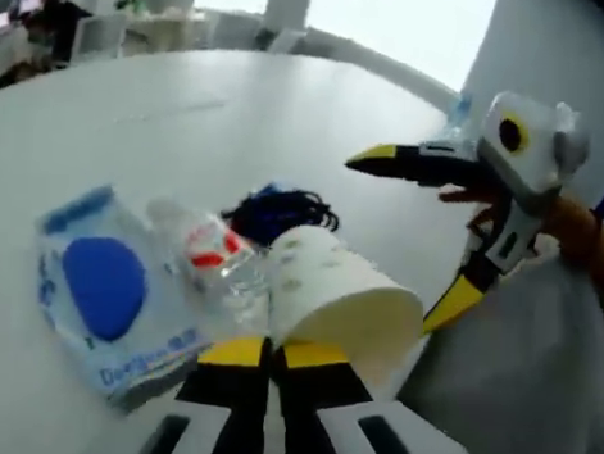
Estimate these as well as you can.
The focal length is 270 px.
Between the point at column 78, row 246 and the paper cup at column 339, row 302, the more distant from the lens is the point at column 78, row 246.
The camera sees the white bench at column 105, row 125 at a depth of 14.6 inches.
By my estimate, the point at column 246, row 81 is 28.3 inches from the camera.
The z-distance from the camera to the point at column 308, row 5 is 83.2 inches.
